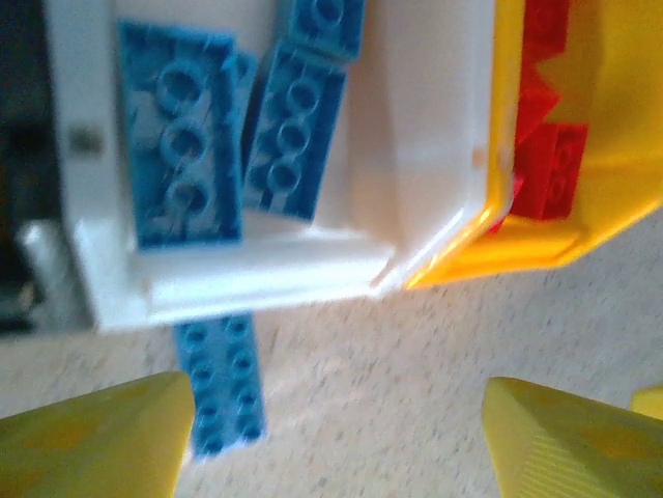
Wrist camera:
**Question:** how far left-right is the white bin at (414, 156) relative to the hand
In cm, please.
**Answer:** Right 2.9 cm.

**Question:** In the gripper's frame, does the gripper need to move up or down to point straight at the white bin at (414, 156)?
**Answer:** Up.

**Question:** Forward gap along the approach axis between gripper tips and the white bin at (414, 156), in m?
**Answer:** Around 0.085 m.

